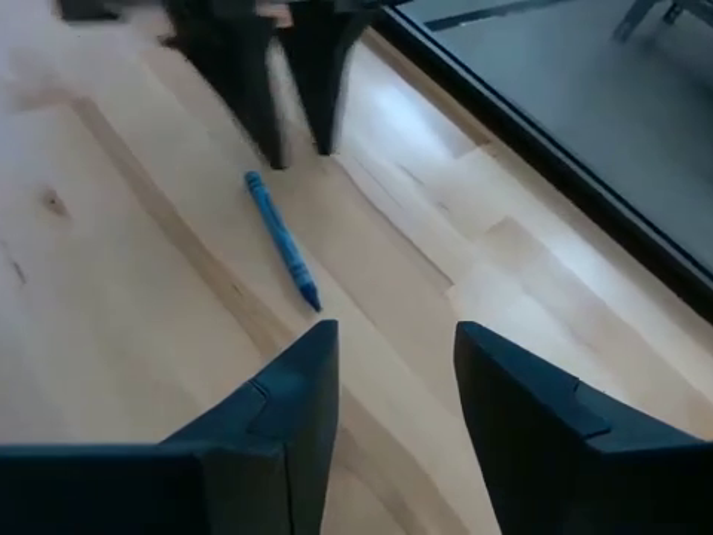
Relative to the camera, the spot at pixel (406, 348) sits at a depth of 24.3 cm.
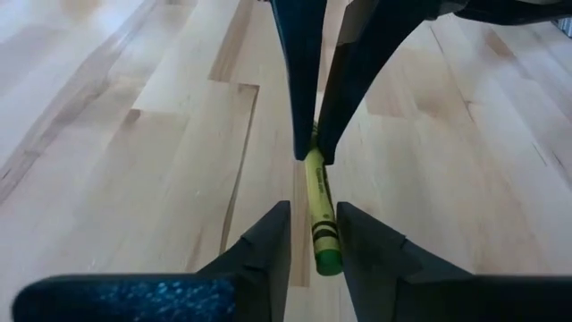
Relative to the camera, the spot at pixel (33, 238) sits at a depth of 14.3 cm.
